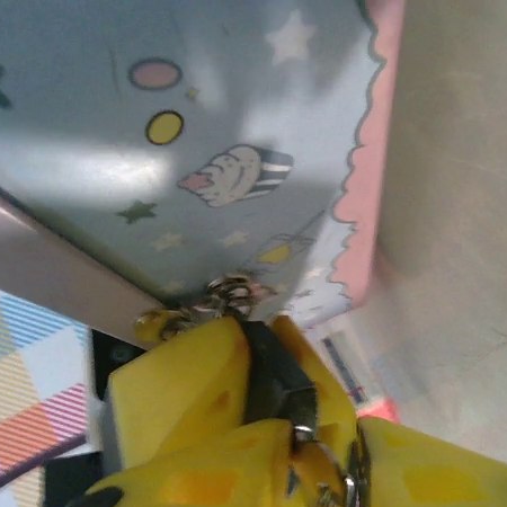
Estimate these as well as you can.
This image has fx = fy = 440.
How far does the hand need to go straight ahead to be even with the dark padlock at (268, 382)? 0.9 centimeters.
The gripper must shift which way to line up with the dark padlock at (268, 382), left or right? Left.
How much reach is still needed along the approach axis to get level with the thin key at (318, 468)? 1.4 centimeters.
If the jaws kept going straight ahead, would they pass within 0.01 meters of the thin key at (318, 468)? No.
